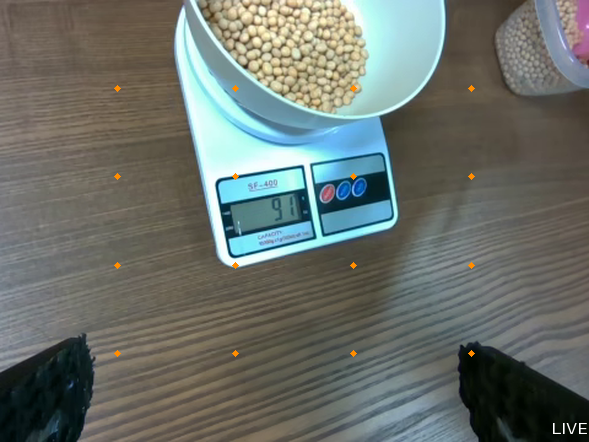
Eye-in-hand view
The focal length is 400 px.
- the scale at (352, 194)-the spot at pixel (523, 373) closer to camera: spot at pixel (523, 373)
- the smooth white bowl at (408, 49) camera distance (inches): 11
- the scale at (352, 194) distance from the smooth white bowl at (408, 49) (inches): 4
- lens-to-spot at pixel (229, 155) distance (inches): 11
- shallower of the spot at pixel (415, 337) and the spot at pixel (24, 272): spot at pixel (24, 272)
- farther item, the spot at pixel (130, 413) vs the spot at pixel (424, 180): spot at pixel (424, 180)
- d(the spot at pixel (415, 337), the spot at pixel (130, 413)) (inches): 9
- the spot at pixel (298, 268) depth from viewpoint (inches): 12
